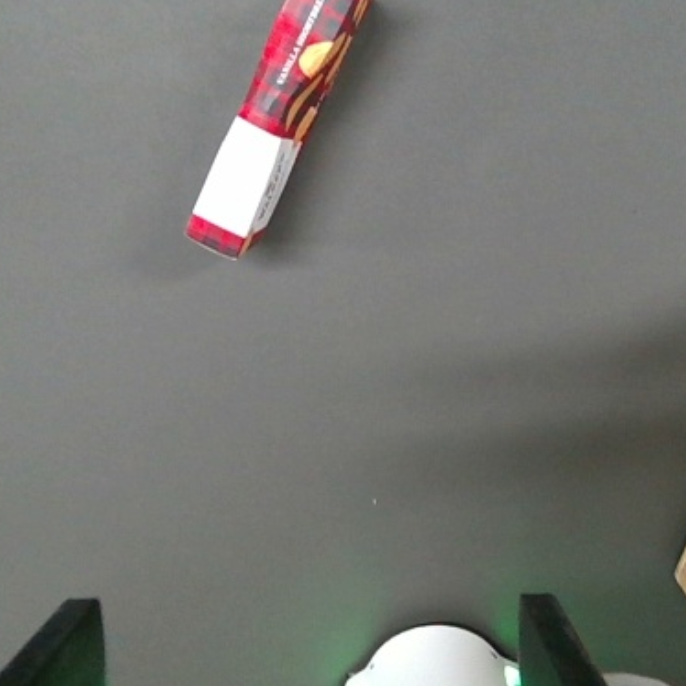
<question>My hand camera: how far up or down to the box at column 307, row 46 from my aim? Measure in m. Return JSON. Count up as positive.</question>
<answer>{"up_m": 0.213}</answer>
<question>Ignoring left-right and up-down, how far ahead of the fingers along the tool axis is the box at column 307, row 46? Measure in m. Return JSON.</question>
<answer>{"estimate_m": 0.341}</answer>
